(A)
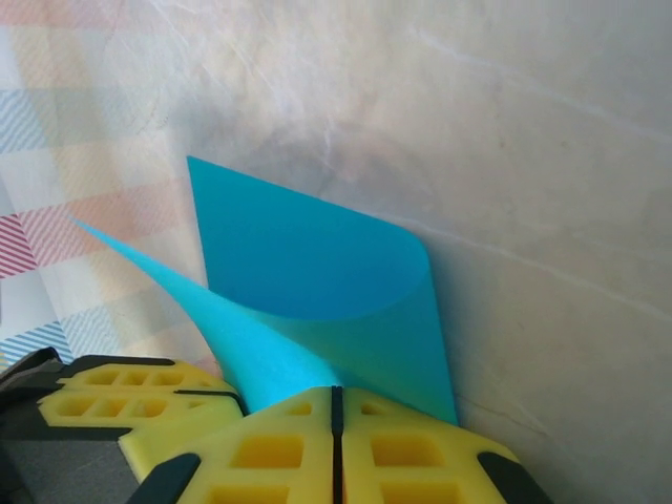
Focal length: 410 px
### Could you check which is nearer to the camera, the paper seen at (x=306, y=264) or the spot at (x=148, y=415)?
the paper seen at (x=306, y=264)

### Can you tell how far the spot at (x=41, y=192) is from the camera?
34.8 centimeters

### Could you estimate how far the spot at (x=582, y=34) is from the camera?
4.4 centimeters

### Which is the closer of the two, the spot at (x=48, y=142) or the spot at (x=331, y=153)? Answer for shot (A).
the spot at (x=331, y=153)

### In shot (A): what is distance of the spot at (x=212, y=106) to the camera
10.2 centimeters

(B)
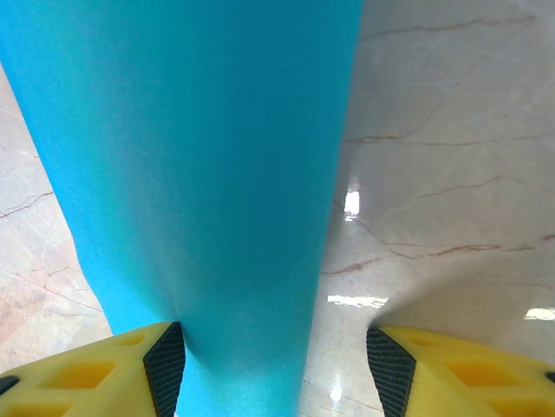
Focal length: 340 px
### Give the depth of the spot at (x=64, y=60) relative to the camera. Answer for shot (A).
18.2 centimeters

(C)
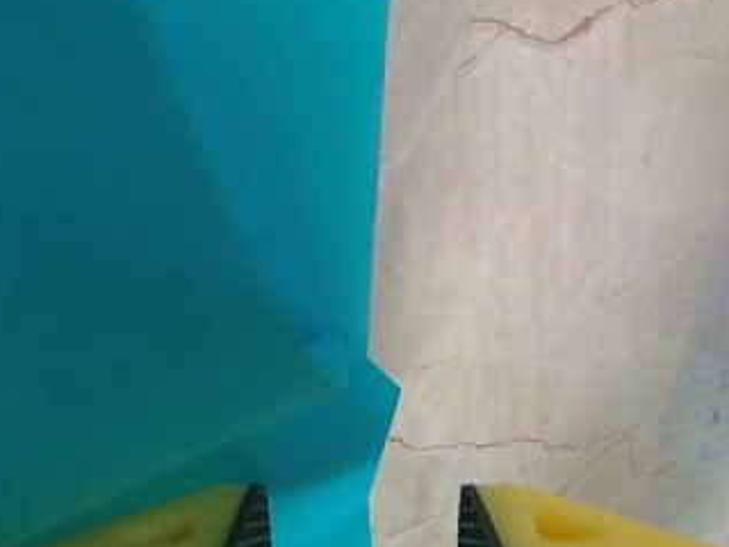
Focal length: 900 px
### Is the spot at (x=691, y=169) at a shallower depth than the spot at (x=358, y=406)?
no

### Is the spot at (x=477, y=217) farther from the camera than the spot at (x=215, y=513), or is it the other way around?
the spot at (x=477, y=217)

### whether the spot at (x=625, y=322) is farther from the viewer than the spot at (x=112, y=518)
yes

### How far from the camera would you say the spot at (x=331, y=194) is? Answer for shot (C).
8.6 centimeters

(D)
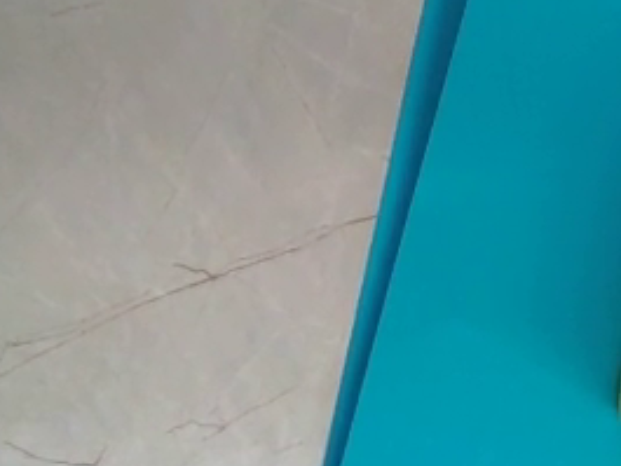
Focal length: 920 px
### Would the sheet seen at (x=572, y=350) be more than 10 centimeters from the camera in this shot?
yes

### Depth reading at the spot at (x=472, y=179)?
19.5 centimeters

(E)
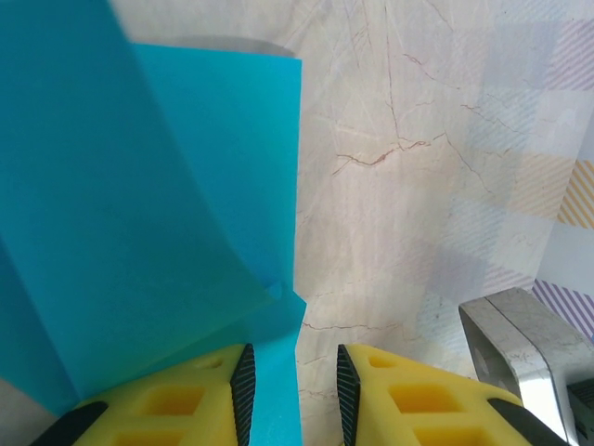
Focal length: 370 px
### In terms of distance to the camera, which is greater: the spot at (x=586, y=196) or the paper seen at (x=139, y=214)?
the spot at (x=586, y=196)

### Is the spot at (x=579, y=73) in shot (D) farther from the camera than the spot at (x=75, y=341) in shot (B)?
yes

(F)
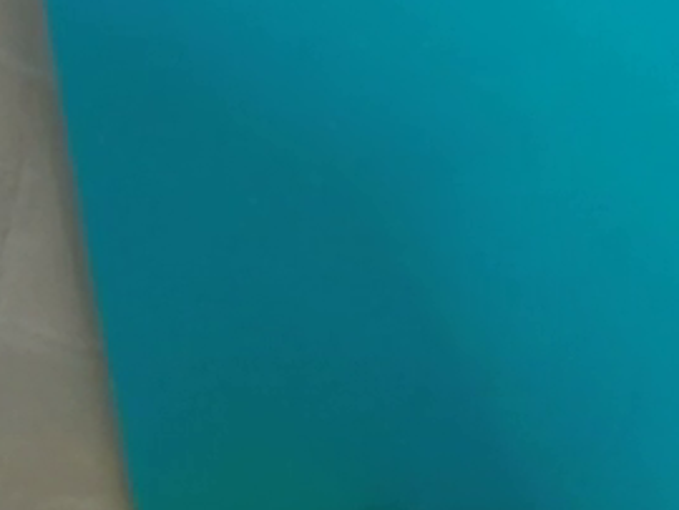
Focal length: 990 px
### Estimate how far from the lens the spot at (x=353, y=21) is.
8.5 centimeters

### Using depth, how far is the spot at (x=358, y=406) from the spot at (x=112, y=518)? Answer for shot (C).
3.0 centimeters

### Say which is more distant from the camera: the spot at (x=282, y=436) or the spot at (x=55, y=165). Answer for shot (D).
the spot at (x=282, y=436)

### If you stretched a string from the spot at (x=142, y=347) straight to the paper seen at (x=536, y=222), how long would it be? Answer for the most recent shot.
3.8 centimeters

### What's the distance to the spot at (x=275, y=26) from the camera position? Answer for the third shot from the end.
17.5 centimeters

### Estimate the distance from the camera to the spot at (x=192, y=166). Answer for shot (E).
6.6 centimeters

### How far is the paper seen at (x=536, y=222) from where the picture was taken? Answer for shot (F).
9.5 centimeters

